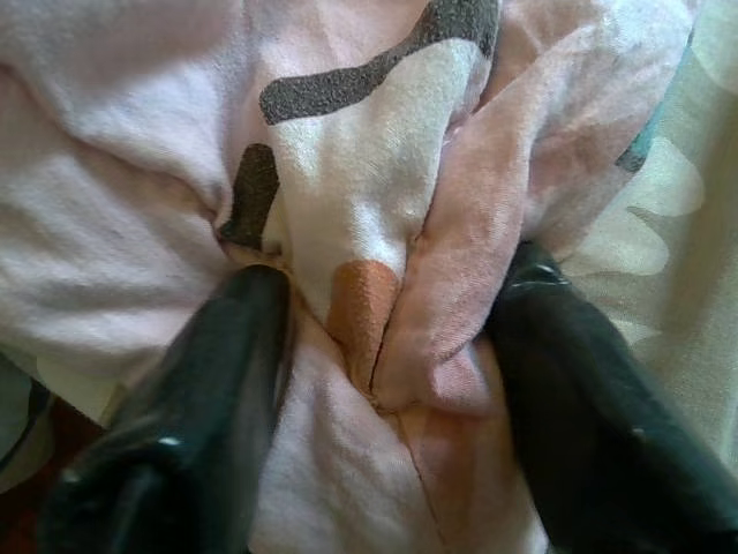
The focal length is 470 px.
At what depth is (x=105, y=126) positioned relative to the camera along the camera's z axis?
0.075 meters

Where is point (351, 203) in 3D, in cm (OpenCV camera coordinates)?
(-0.3, -1.1, 7.7)

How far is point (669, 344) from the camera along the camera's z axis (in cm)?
9.8

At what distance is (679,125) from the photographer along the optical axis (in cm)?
11.1

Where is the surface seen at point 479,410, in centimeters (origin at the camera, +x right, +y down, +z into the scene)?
(1.9, 2.4, 7.8)

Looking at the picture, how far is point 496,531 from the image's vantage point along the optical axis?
77mm

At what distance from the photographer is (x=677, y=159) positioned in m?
0.108

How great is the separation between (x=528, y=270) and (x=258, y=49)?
0.064m

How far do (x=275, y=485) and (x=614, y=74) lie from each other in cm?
9.4

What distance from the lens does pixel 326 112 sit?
0.080 meters

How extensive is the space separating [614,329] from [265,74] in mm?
73

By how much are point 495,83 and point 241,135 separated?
4.8 centimetres

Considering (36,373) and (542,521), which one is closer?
(542,521)

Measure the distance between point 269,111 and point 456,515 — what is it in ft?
0.253

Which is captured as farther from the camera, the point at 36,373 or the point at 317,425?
the point at 36,373

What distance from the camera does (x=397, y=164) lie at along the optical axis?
76mm

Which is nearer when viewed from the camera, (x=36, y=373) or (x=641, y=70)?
(x=641, y=70)

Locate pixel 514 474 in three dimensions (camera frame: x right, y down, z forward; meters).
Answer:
(0.025, 0.035, 0.077)

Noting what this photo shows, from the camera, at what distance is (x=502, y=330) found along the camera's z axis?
8.2 cm

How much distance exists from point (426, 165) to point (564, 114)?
28mm

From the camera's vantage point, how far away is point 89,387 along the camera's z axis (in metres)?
0.103
